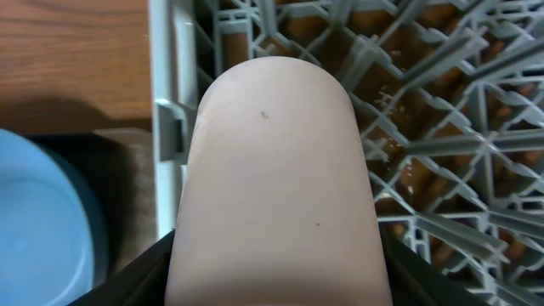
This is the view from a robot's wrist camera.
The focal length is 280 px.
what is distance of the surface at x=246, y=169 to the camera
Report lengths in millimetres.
About 72mm.

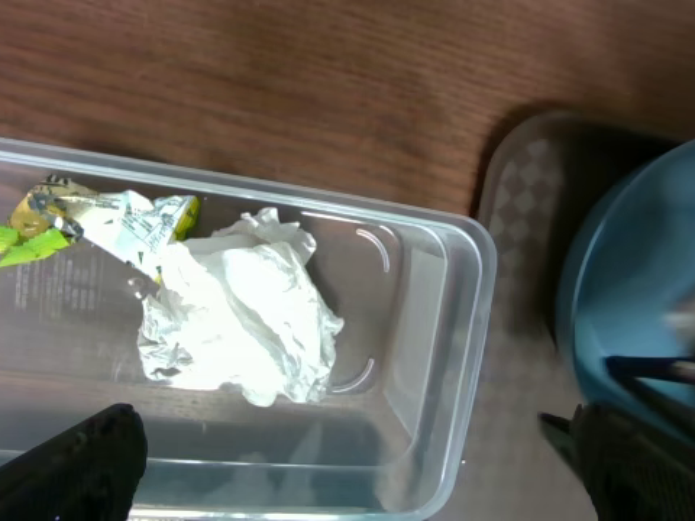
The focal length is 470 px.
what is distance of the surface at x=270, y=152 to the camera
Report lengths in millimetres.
About 264mm.

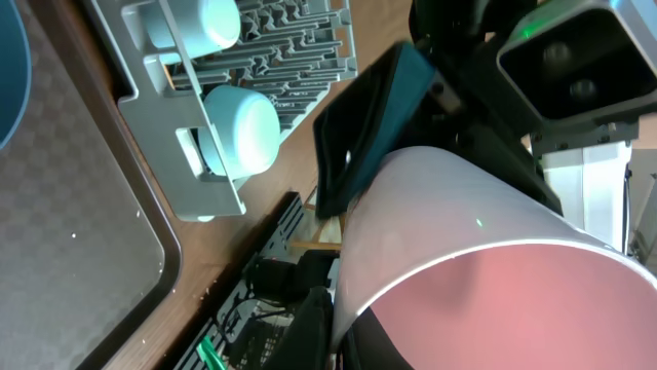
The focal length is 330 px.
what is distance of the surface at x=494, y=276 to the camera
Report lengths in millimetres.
About 118mm.

